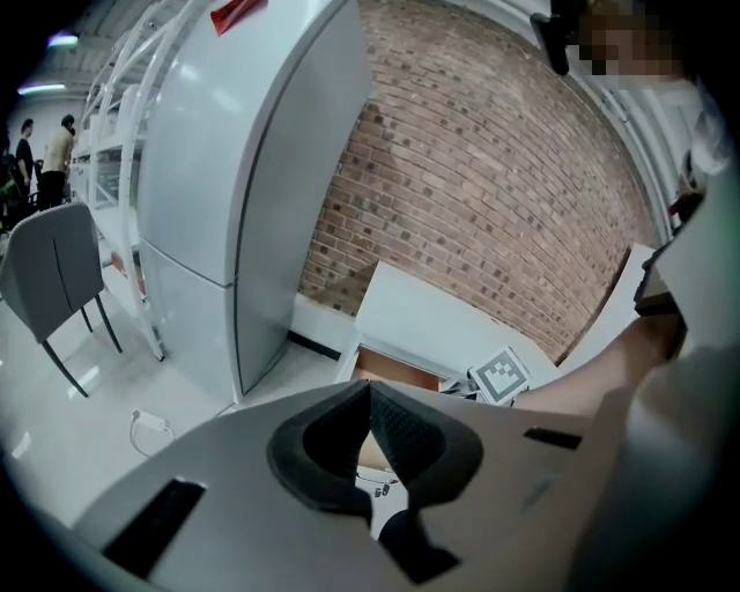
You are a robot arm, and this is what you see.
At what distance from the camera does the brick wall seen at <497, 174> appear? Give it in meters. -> Close to 0.654 meters.
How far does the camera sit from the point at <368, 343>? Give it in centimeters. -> Somewhere near 45.5 centimeters.
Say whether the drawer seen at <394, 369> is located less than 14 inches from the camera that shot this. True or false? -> false
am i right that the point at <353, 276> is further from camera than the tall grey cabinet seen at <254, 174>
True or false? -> true
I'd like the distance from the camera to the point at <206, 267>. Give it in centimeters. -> About 33.6 centimeters from the camera.
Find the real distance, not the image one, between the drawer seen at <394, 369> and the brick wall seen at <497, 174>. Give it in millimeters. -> Estimated: 1031 millimeters.
